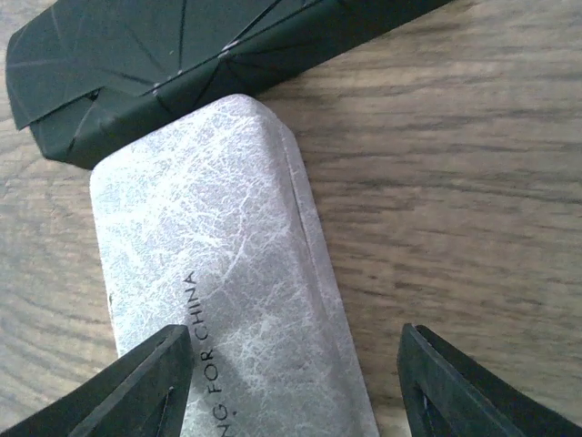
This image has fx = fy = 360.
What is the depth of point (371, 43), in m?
0.117
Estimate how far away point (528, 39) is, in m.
0.100
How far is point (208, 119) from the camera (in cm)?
9.8
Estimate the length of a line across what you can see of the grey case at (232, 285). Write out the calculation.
Physical size ≈ 6.8 cm
Opposite edges: (112, 319), (328, 259)
Apparent size = √((328 - 112)² + (319 - 259)²) = 224 px
